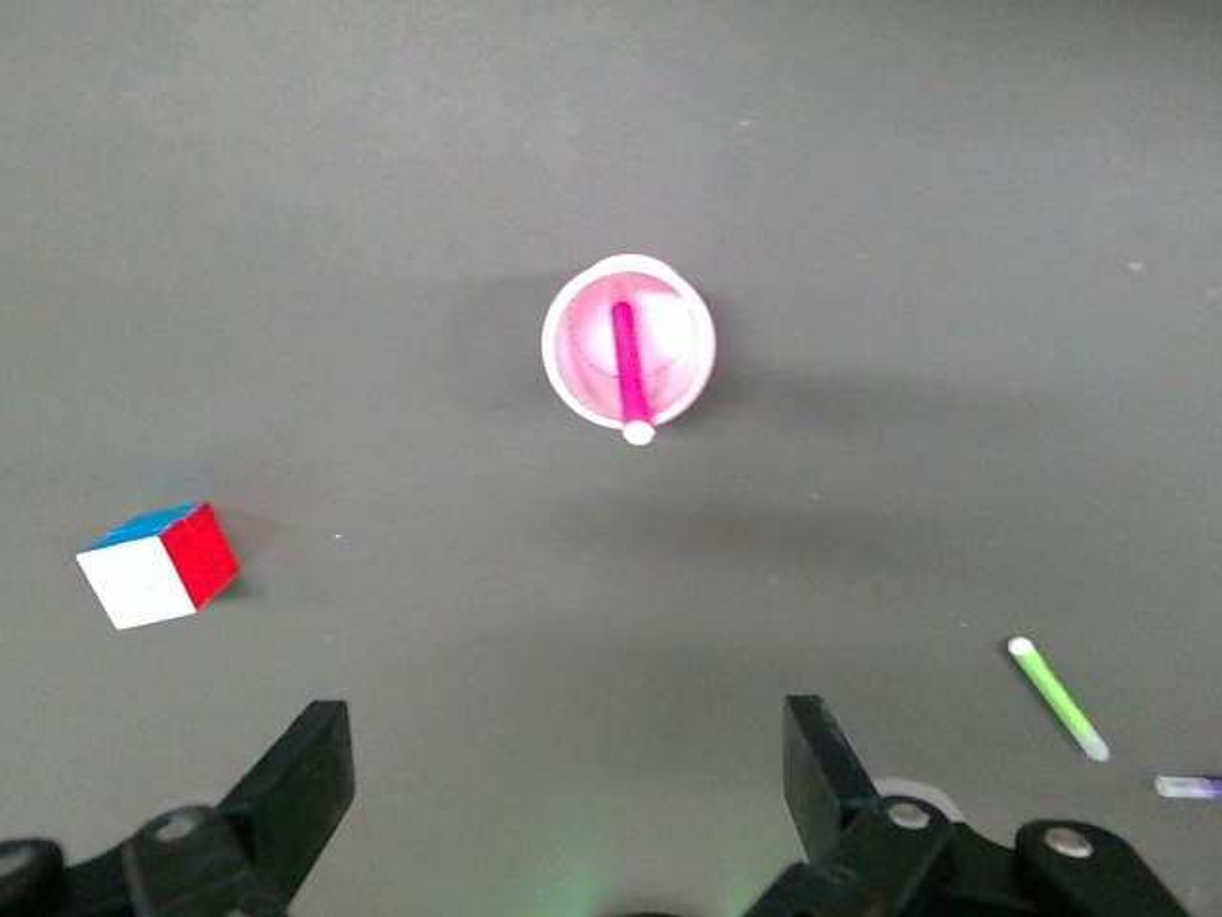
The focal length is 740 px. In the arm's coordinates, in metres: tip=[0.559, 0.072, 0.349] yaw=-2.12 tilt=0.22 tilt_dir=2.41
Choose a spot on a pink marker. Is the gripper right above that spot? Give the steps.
Pink marker: pixel (634, 405)
Where the gripper would land: (623, 398)
Error right in the image ≈ 0.010 m
Error up in the image ≈ 0.019 m
Image right, in the arm's axes = (cos(yaw), sin(yaw)) = (cos(-2.12), sin(-2.12)) = (-0.522, -0.853)
Image up, in the arm's axes = (-sin(yaw), cos(yaw)) = (0.853, -0.522)
Move = error right × image right + error up × image up = 0.010 × (-0.522, -0.853) + 0.019 × (0.853, -0.522) = (0.011, -0.018) m
Goal = tip + move = (0.559, 0.072) + (0.011, -0.018) = (0.570, 0.054) m
Length of the move = √(0.011² + (-0.018)²) = 0.021 m
Lined up (within 0.02 m)? 0.021 ≥ 0.02, so no
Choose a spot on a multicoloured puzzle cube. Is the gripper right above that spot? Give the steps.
Multicoloured puzzle cube: pixel (155, 572)
Where the gripper would land: (623, 398)
Error right in the image ≈ -0.311 m
Error up in the image ≈ -0.103 m
Image right, in the arm's axes = (cos(yaw), sin(yaw)) = (cos(-2.12), sin(-2.12)) = (-0.522, -0.853)
Image up, in the arm's axes = (-sin(yaw), cos(yaw)) = (0.853, -0.522)
Move = error right × image right + error up × image up = -0.311 × (-0.522, -0.853) + (-0.103) × (0.853, -0.522) = (0.074, 0.319) m
Goal = tip + move = (0.559, 0.072) + (0.074, 0.319) = (0.633, 0.391) m
Length of the move = √(0.074² + 0.319²) = 0.327 m
Lined up (within 0.02 m)? 0.327 ≥ 0.02, so no
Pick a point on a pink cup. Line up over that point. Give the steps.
Pink cup: pixel (631, 367)
Where the gripper would land: (623, 398)
Error right in the image ≈ 0.008 m
Error up in the image ≈ 0.037 m
Image right, in the arm's axes = (cos(yaw), sin(yaw)) = (cos(-2.12), sin(-2.12)) = (-0.522, -0.853)
Image up, in the arm's axes = (-sin(yaw), cos(yaw)) = (0.853, -0.522)
Move = error right × image right + error up × image up = 0.008 × (-0.522, -0.853) + 0.037 × (0.853, -0.522) = (0.027, -0.026) m
Goal = tip + move = (0.559, 0.072) + (0.027, -0.026) = (0.586, 0.046) m
Length of the move = √(0.027² + (-0.026)²) = 0.037 m
Lined up before the move (within 0.02 m)? 0.037 ≥ 0.02, so no
